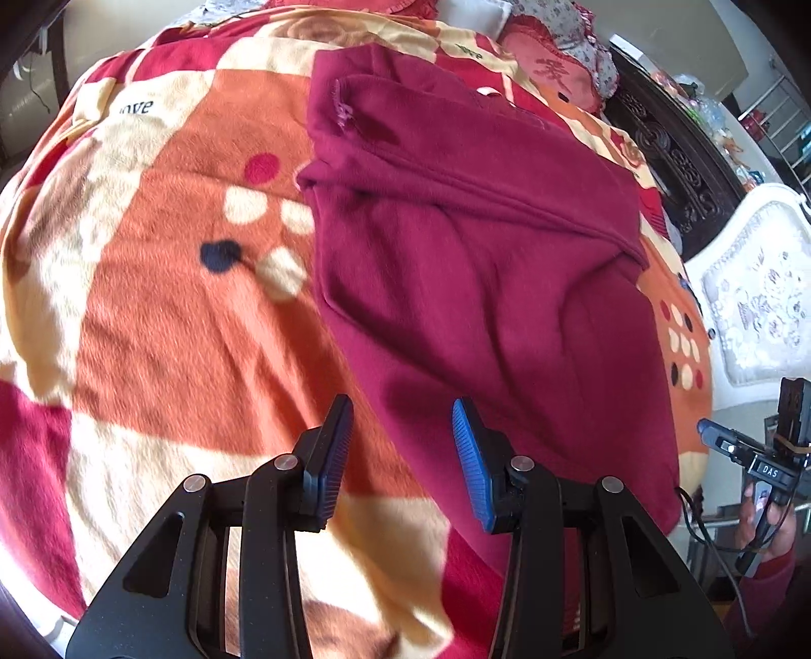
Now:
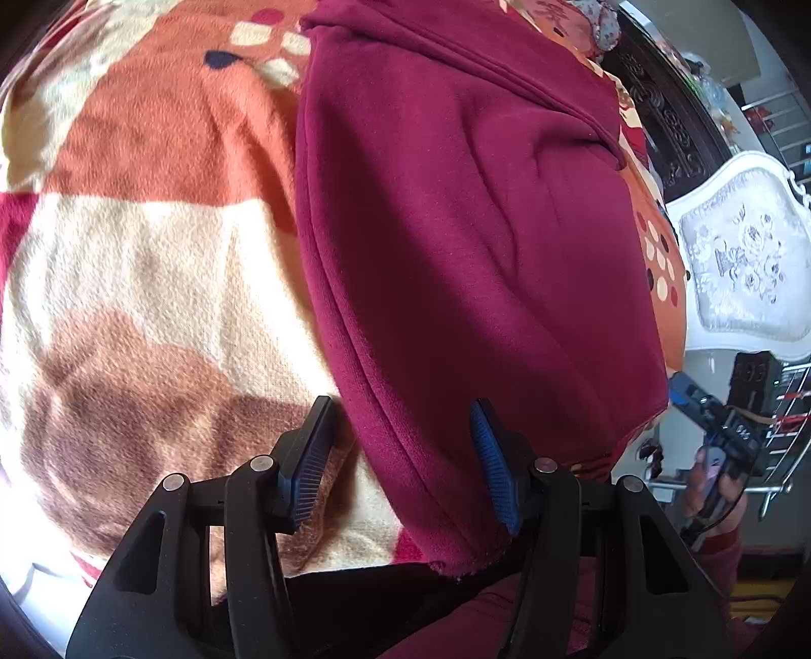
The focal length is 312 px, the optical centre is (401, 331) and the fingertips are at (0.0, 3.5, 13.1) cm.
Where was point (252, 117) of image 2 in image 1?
[267, 350]
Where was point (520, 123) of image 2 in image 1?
[544, 278]
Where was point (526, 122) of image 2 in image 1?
[550, 274]
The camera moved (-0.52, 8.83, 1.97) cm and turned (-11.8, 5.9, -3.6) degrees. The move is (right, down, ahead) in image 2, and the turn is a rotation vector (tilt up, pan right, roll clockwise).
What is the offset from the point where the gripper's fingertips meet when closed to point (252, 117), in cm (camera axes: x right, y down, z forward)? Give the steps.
In image 1: (267, 350)
Lens distortion: too large to triangulate
Depth ≈ 12.3 cm
Right of the camera ≈ -7.9 cm
Down from the camera ≈ -11.4 cm
Offset = (right, down, depth) - fingertips = (-7.9, -11.4, 12.3) - (0.0, 3.5, 13.1) = (-7.9, -14.9, -0.8) cm
Between the fingers? no
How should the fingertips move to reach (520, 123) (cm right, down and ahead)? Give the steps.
In image 1: (544, 278)
Lens distortion: too large to triangulate
Depth ≈ 19.1 cm
Right of the camera ≈ 9.3 cm
Down from the camera ≈ -16.2 cm
Offset = (right, down, depth) - fingertips = (9.3, -16.2, 19.1) - (0.0, 3.5, 13.1) = (9.3, -19.7, 6.0) cm
Between the fingers? no
